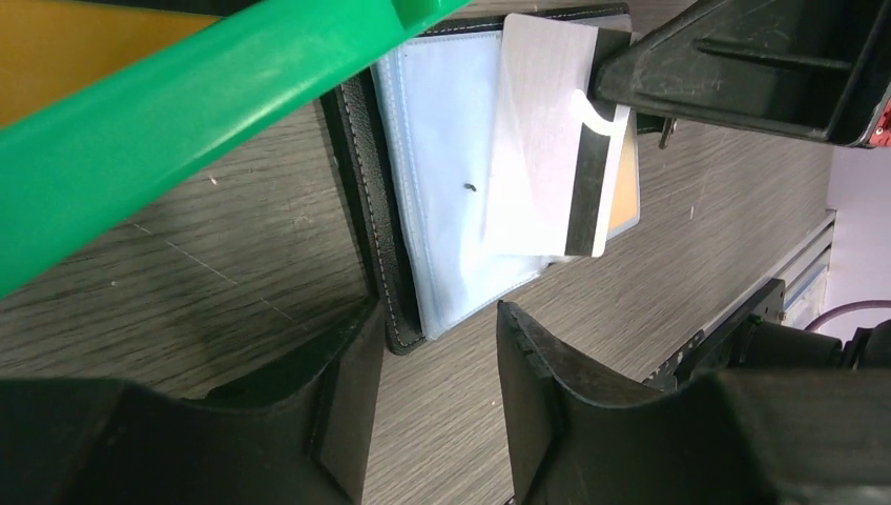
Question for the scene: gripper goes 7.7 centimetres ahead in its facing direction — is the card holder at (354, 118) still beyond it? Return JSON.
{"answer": false}
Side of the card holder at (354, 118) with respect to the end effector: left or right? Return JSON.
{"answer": "left"}
